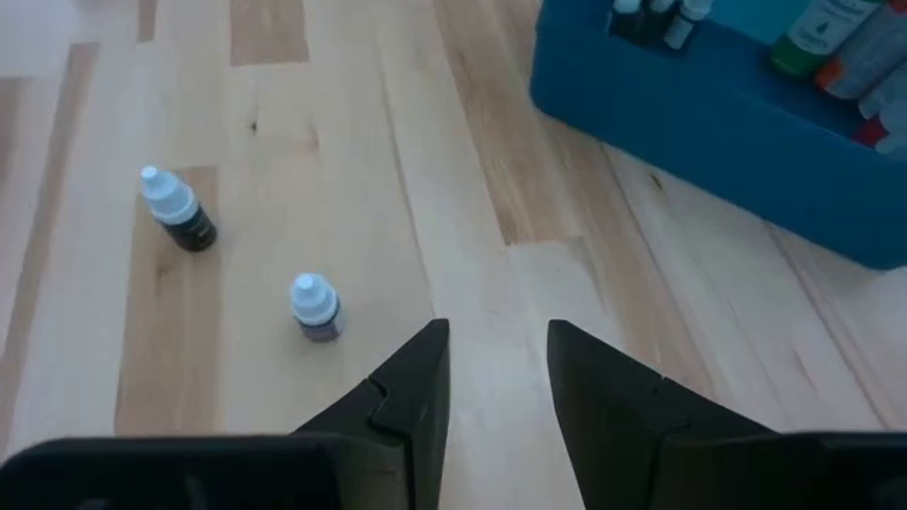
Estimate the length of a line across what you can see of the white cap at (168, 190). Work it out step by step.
Real size ≈ 1.6 cm
Edges: (150, 209), (179, 180)
Apparent size = √((179 - 150)² + (209 - 180)²) = 41 px
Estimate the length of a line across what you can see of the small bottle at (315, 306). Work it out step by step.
Real size ≈ 1.8 cm
Edges: (294, 313), (339, 300)
Apparent size = √((339 - 294)² + (313 - 300)²) = 47 px
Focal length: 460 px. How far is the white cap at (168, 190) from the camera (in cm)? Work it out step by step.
Distance from the camera = focal length × real size / apparent size = 460 × 1.6 / 41 = 18.0 cm
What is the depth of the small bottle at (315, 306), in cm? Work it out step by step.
Distance from the camera = focal length × real size / apparent size = 460 × 1.8 / 47 = 17.6 cm
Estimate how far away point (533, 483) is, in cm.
18.7
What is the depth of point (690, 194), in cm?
26.9
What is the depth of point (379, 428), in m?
0.06
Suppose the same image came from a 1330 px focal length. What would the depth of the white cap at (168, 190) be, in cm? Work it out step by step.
Distance from the camera = focal length × real size / apparent size = 1330 × 1.6 / 41 = 51.9 cm
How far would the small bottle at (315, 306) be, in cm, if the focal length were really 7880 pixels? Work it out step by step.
Distance from the camera = focal length × real size / apparent size = 7880 × 1.8 / 47 = 301.8 cm
